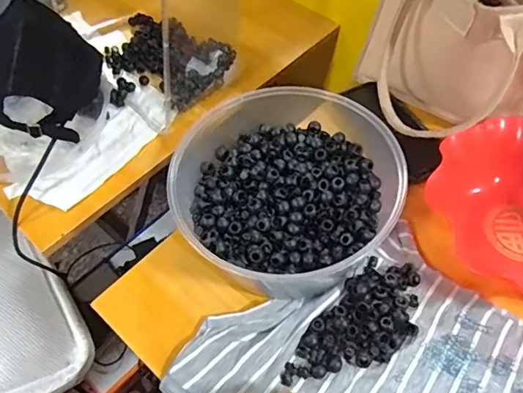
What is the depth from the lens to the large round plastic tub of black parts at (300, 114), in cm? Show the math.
Opposite edges: (166, 187), (407, 186)
Physical size parallel to the image plane ≈ 25.4 cm
Size in the image = √((407 − 166)² + (187 − 186)²) = 241 px
Focal length ≈ 480 px
Distance = focal length × physical size / size in the image = 480 × 25.4 / 241 = 50.6 cm
